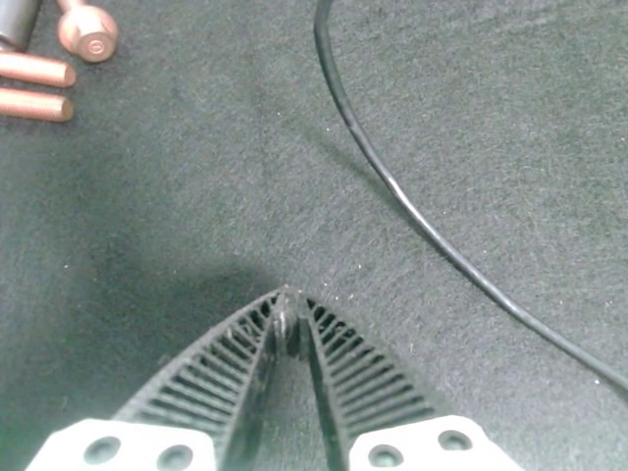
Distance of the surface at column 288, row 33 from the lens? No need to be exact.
I'd estimate 176 mm.
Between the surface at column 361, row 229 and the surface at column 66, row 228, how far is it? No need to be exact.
I get 108 mm.
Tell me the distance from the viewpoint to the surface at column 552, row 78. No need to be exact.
I'd estimate 164 mm.
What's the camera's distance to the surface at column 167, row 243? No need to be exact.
160 mm, roughly.
